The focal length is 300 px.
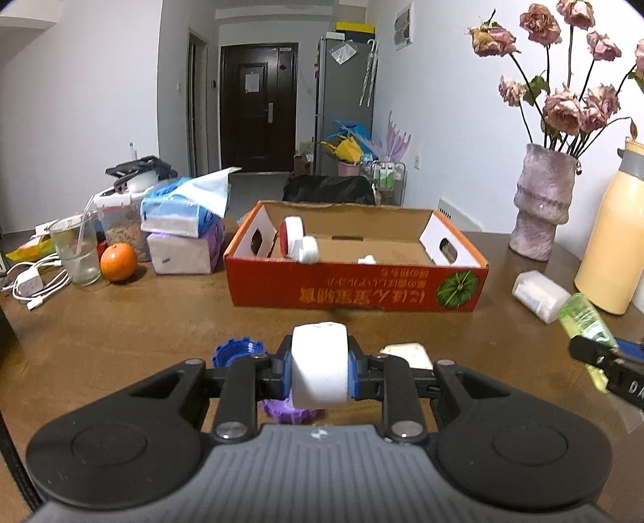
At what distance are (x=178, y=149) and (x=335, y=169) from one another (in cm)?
168.0

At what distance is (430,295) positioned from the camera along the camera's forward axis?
36.3 centimetres

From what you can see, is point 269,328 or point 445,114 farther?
point 445,114

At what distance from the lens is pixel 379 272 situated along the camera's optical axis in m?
0.344

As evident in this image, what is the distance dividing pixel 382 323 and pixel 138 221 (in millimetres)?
408

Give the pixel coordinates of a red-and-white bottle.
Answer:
(296, 241)

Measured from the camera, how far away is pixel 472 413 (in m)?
0.061

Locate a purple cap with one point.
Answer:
(290,411)

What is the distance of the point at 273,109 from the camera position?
4118 mm

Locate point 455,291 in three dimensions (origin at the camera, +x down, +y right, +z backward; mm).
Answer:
(29, 174, -359)

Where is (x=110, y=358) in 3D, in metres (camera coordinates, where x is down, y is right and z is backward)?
(0.102, -0.237, -0.270)

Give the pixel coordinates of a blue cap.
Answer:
[237,351]

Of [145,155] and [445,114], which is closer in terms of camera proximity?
[445,114]

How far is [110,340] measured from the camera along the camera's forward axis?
29.4 centimetres

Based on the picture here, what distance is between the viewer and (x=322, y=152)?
2915 mm

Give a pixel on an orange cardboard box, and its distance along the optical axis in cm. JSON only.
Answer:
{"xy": [356, 287], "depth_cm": 35.6}

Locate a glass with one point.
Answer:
[76, 253]

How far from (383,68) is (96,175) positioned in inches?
113.47

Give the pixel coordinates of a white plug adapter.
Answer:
[406, 354]

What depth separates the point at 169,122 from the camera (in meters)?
2.413

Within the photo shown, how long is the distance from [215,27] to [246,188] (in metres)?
2.628

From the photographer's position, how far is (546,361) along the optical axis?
0.284 metres

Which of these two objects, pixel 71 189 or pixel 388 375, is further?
pixel 71 189
